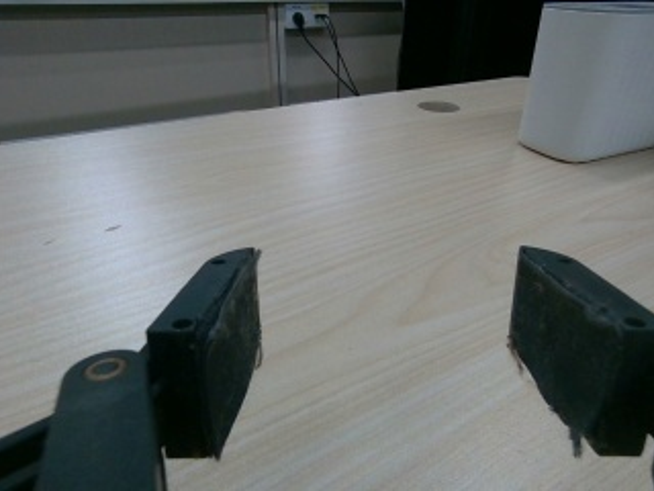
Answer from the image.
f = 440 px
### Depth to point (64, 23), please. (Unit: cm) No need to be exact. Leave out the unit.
125

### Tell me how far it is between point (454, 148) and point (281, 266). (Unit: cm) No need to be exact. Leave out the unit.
23

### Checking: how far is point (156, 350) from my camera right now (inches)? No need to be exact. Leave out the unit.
3

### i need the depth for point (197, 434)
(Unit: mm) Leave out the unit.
72

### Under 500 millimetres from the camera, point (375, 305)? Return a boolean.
True

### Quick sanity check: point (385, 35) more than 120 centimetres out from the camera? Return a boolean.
True

